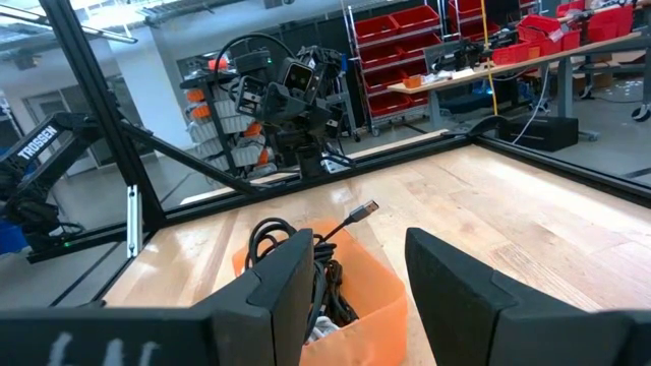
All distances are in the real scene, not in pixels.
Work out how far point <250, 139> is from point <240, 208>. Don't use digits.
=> two hundred ten centimetres
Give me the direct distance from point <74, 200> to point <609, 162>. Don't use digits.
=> four hundred ninety-five centimetres
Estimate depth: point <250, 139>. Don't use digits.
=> two hundred sixty-nine centimetres
